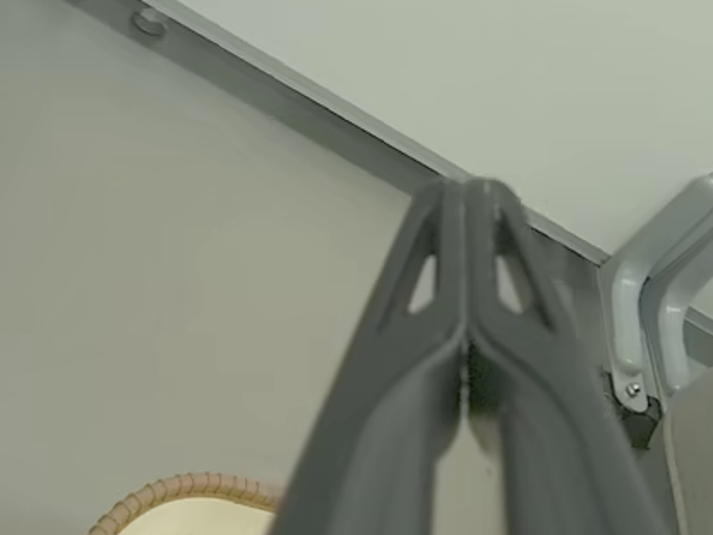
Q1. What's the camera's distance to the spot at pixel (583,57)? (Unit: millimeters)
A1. approx. 817 mm

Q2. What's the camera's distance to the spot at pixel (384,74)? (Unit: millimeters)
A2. approx. 864 mm

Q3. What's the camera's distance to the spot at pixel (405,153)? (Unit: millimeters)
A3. approx. 1001 mm

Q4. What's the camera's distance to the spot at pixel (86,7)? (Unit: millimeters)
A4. approx. 889 mm

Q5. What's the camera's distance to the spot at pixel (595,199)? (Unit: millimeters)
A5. approx. 935 mm

